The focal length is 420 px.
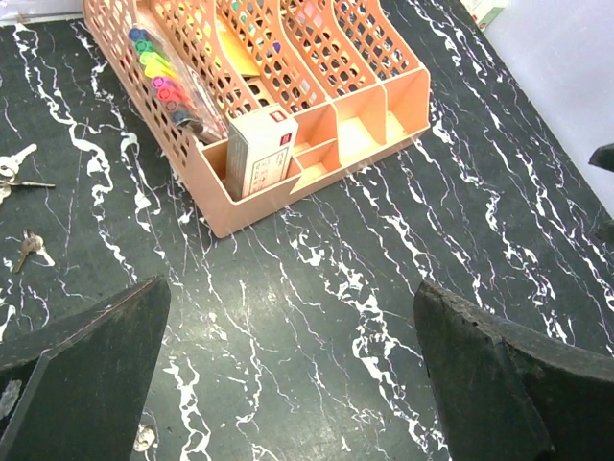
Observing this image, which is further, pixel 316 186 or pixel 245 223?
pixel 316 186

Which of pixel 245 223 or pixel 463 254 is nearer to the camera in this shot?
pixel 245 223

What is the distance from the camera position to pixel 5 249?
372mm

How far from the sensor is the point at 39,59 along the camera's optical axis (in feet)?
1.49

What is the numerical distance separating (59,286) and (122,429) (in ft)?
1.06

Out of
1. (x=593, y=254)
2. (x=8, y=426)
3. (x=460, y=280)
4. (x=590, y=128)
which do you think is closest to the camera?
(x=8, y=426)

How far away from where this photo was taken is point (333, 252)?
1.614 ft

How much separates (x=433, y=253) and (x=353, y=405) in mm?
221

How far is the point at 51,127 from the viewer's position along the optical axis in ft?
1.41

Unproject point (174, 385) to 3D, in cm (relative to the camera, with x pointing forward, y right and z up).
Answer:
(38.0, -12.4, -14.4)

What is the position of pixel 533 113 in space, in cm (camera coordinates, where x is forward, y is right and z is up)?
(73.4, 39.7, 20.4)

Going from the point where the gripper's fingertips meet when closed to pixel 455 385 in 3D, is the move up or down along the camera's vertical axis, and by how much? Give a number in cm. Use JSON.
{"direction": "down", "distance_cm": 2.3}

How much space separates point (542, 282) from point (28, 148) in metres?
0.66

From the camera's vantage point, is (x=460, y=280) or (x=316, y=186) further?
(x=460, y=280)

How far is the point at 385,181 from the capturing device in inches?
22.01

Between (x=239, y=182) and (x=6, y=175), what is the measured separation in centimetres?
23.0

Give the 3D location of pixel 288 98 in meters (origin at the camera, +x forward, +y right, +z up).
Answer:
(0.555, -0.025, 0.176)

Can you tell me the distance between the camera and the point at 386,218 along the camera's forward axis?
537 mm

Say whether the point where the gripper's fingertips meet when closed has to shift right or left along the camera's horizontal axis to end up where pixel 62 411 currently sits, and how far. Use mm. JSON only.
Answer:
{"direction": "left", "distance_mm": 42}

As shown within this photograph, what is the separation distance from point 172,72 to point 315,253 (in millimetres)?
241

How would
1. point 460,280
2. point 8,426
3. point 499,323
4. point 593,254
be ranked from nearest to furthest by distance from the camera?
point 8,426
point 499,323
point 460,280
point 593,254

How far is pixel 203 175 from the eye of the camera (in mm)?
393

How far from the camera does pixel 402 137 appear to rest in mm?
544

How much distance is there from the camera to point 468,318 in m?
0.10

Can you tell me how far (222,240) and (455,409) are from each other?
1.194 feet

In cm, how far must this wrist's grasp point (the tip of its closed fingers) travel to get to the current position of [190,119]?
26.5

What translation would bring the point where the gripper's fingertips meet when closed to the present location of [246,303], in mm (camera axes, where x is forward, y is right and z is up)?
(284, -57, -57)
